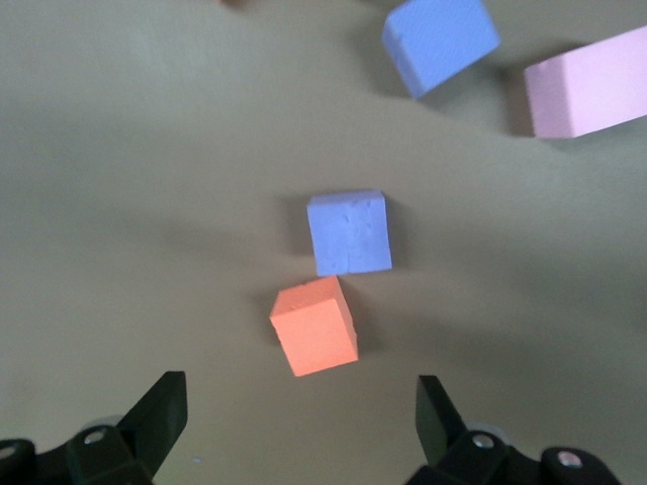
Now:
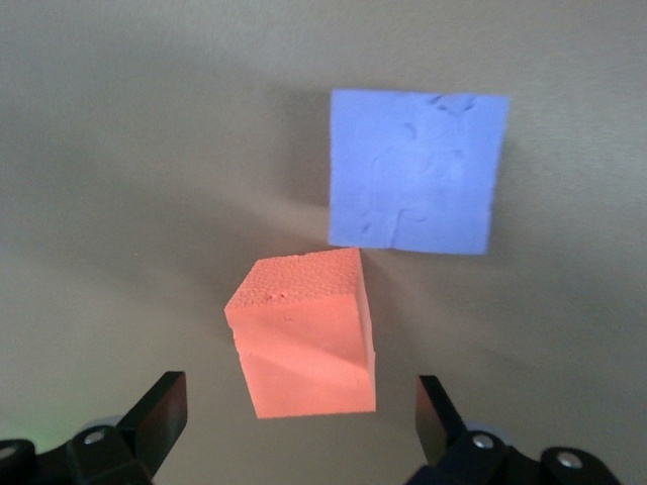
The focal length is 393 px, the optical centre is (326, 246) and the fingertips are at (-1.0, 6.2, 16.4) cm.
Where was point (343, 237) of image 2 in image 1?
[323, 271]
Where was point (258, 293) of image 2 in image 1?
[285, 307]
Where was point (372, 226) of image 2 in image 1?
[336, 264]
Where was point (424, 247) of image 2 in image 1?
[363, 269]
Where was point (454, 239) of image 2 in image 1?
[376, 264]
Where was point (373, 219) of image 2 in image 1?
[336, 260]
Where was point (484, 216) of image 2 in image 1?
[388, 251]
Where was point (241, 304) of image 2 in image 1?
[277, 314]
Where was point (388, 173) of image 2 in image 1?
[339, 238]
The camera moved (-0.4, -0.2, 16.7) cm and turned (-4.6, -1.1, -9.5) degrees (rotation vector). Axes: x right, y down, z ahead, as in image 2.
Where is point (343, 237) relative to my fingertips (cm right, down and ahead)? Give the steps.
Match in image 1: (323, 271)
Lens distortion: small, but the shift is too small to rely on once the turn is undone
Depth by eye ≈ 15.5 cm
Right of the camera = (x − centre x) × depth / focal length = (343 − 326) × 15.5 / 393 = 0.7 cm
Down from the camera = (y − centre y) × depth / focal length = (237 − 246) × 15.5 / 393 = -0.4 cm
From the fingertips = (right, down, depth) − fingertips = (0.7, -0.4, 15.5) − (-1.0, 6.2, 16.4) = (1.7, -6.6, -0.9) cm
If I closed now, would that point be between the fingertips? no
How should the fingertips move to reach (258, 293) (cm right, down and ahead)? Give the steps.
Match in image 1: (285, 307)
Lens distortion: small
With the camera's turn undone = (285, 307) rotated by (4.6, 1.1, 9.5) degrees = (286, 268)
Shift in x = 286 − 258 = 28 px
Pixels from centre = 286 − 326 = -40 px
Depth = (focal length × move right − pixels from centre × move ahead) / shift = (393 × (-0.4) − (-40) × 16.7) / 28 = (-157.2 − (-668)) / 28 = 510.8 / 28 = 18.2 cm
Right of the camera = (x − centre x) × depth / focal length = (258 − 326) × 18.2 / 393 = -3.1 cm
Down from the camera = (y − centre y) × depth / focal length = (293 − 246) × 18.2 / 393 = 2.2 cm
From the fingertips = (right, down, depth) − fingertips = (-3.1, 2.2, 18.2) − (-1.0, 6.2, 16.4) = (-2.1, -4.0, 1.8) cm
If I closed now, would that point be between the fingertips? no
